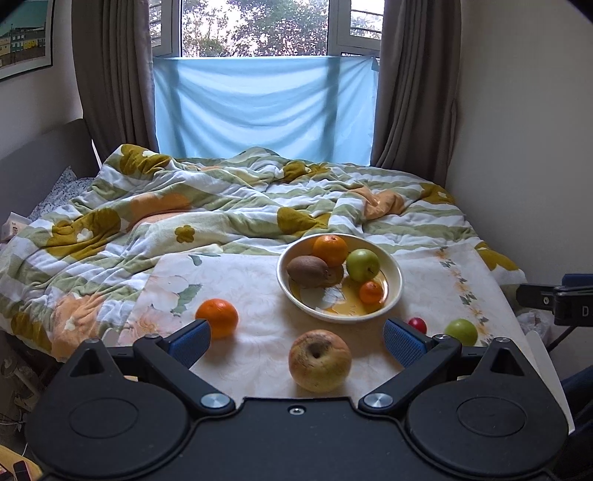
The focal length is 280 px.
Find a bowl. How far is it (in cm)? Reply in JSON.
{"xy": [390, 274], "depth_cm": 43.8}
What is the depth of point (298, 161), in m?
1.321
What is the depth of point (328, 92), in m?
1.344
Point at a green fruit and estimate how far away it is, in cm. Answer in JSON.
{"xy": [363, 266], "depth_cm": 41.2}
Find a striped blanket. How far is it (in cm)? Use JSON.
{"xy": [75, 273], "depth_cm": 66.9}
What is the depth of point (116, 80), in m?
1.007
